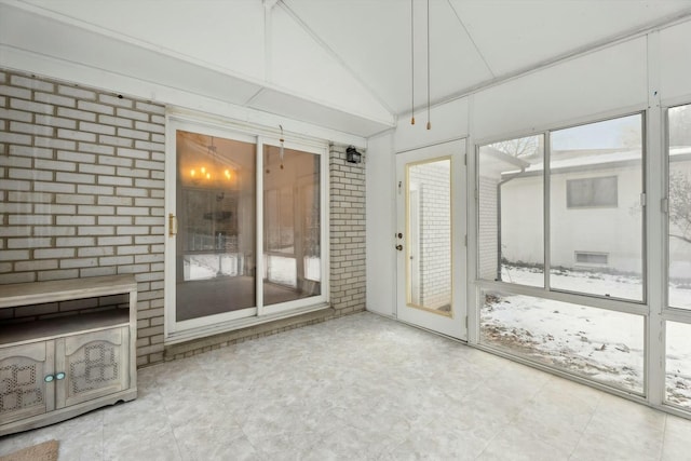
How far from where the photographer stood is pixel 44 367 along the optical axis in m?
2.00

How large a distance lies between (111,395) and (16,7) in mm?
2677

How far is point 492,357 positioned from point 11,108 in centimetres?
466

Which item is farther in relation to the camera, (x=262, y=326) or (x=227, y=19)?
(x=262, y=326)

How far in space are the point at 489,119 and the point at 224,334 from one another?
3647 mm

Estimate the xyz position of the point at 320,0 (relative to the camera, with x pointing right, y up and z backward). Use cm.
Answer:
(-24, 214, -281)

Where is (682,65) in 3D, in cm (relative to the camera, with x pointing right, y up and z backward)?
(238, 116, -213)

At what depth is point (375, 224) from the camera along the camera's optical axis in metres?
4.51

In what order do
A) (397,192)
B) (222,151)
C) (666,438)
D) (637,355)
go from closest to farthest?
(666,438)
(637,355)
(222,151)
(397,192)

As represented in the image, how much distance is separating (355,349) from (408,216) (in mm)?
1834

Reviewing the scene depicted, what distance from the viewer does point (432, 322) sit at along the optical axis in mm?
3717

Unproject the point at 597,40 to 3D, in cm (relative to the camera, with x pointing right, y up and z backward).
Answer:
(203, 153, -243)

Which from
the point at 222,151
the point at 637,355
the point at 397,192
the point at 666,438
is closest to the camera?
the point at 666,438

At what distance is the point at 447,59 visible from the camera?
307cm

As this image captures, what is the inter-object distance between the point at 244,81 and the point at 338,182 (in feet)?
6.10

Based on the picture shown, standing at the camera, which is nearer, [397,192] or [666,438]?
[666,438]

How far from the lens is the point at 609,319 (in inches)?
101

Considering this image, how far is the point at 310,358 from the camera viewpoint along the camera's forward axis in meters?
3.01

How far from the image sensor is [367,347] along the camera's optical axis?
10.8ft

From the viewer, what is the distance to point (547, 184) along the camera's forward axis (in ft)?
9.19

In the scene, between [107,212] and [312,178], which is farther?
[312,178]

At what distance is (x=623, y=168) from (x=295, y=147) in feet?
11.0

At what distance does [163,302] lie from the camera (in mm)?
2943
